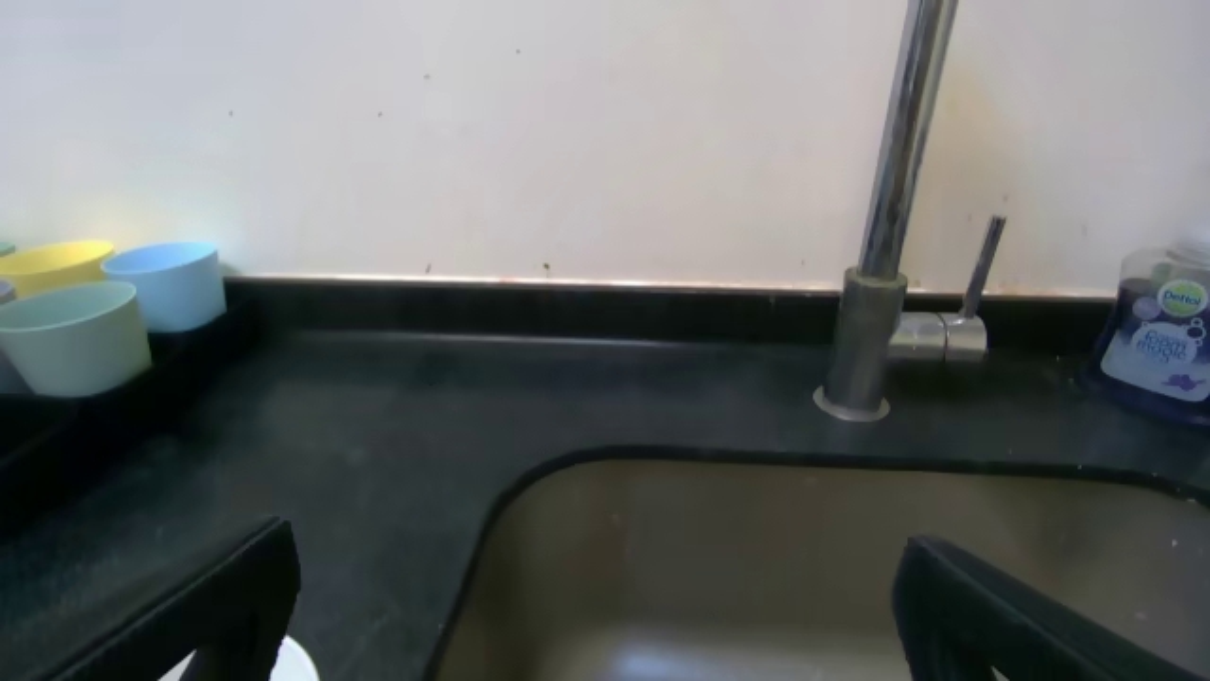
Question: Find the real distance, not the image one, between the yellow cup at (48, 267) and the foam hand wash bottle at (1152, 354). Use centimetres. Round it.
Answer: Approximately 79 cm.

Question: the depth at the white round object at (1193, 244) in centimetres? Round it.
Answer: Roughly 41 cm.

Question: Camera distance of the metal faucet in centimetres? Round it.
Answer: 38 cm.

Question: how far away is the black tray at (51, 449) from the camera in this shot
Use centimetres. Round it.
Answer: I'd say 33 cm.

